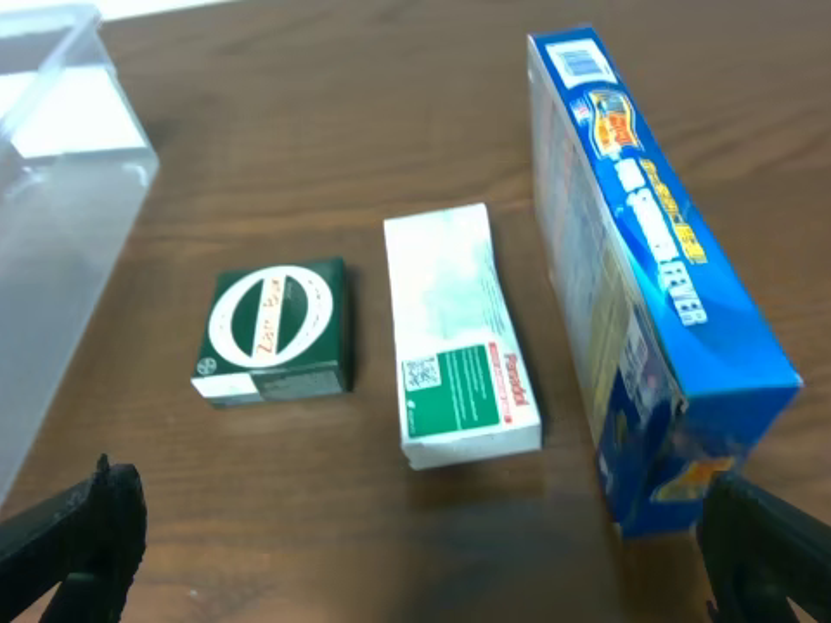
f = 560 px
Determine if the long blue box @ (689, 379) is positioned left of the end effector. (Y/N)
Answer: N
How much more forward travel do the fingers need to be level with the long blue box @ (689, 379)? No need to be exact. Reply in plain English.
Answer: About 32 millimetres.
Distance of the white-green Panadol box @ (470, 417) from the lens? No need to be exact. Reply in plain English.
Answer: About 205 millimetres.
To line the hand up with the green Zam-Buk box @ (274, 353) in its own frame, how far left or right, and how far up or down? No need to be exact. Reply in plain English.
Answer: It's 62 millimetres left and 43 millimetres down in the gripper's frame.
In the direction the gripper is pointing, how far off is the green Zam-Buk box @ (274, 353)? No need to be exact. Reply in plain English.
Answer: The green Zam-Buk box @ (274, 353): 133 millimetres.
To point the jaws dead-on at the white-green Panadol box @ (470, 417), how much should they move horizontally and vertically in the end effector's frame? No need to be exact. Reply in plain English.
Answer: It's 17 millimetres right and 50 millimetres down.
